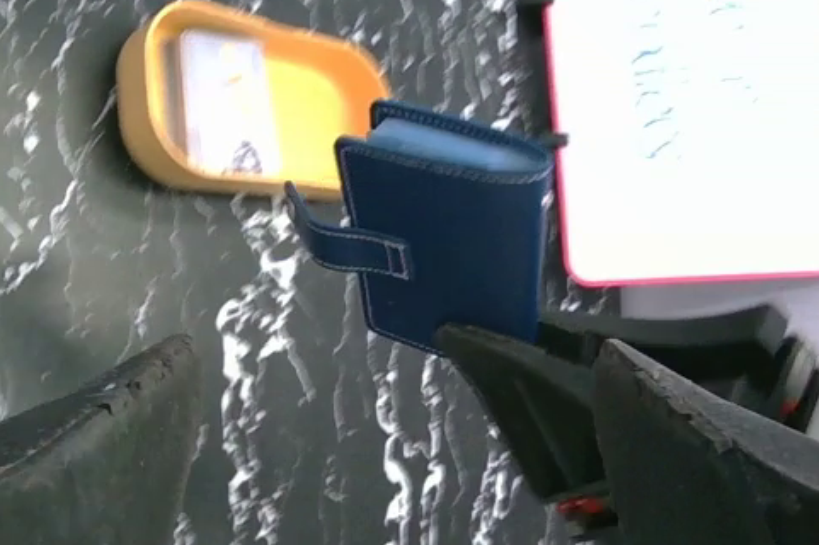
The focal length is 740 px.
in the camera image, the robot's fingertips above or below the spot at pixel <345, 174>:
Below
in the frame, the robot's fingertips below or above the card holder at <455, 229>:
Below
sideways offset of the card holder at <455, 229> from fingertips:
Right by 20mm
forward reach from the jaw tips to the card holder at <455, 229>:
97mm
